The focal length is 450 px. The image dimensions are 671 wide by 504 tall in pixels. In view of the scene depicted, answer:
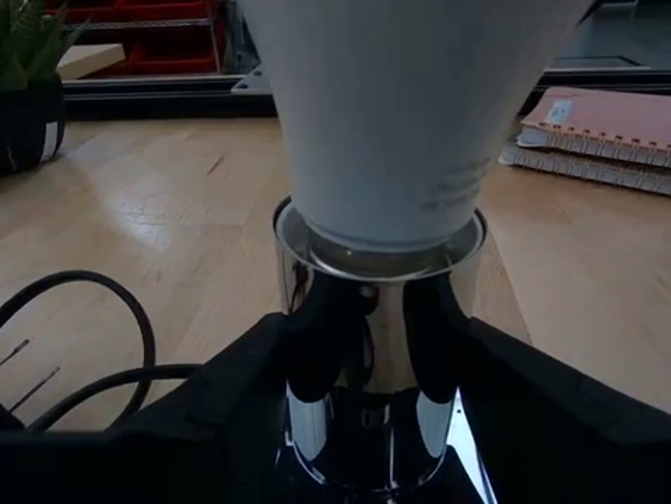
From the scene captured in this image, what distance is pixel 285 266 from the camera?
3.46 inches

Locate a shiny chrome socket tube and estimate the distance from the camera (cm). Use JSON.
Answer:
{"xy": [378, 349], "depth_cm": 8.6}

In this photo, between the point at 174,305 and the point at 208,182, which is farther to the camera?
the point at 208,182

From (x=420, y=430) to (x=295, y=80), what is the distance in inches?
2.97

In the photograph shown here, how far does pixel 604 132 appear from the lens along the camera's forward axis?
0.27m

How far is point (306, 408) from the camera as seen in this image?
0.320 feet

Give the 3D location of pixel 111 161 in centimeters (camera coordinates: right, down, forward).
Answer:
(-16.4, -6.6, 32.7)

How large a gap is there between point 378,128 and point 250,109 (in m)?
0.36

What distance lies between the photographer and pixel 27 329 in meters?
0.18

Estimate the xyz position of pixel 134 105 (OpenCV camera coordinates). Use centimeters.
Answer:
(-18.3, -13.3, 40.9)

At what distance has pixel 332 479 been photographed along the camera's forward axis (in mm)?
106

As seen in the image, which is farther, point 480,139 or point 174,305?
point 174,305

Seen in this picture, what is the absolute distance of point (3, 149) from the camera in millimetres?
291

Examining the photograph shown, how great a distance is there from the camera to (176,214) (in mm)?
255

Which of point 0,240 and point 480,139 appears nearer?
point 480,139

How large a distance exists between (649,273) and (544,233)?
0.156ft

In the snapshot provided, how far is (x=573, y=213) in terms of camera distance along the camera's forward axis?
0.24 m

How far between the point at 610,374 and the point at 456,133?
12.6 centimetres
